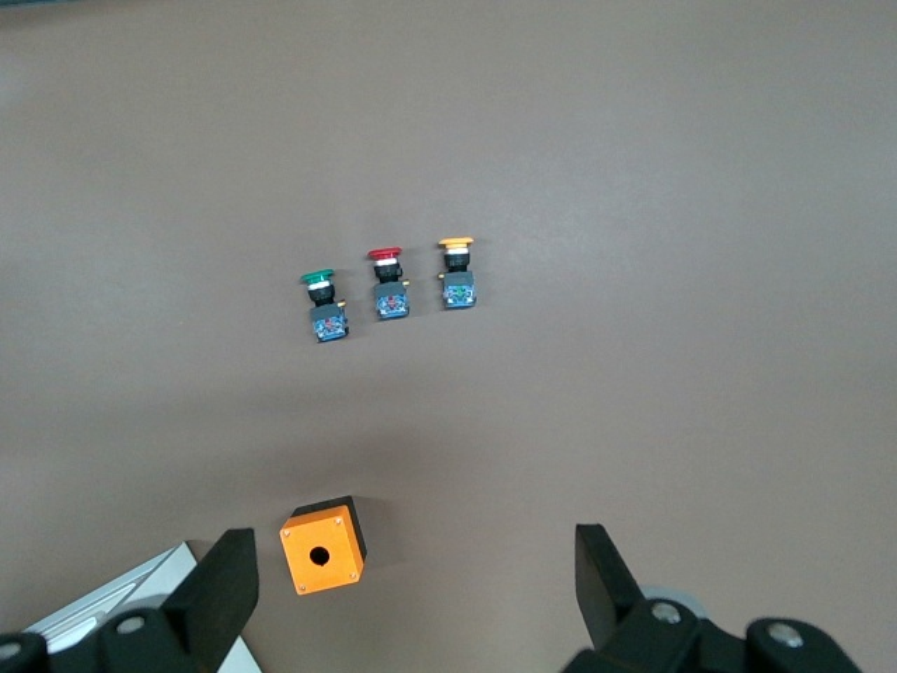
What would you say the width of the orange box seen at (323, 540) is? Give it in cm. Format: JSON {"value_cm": 9}
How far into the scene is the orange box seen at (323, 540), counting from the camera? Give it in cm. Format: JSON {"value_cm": 60}
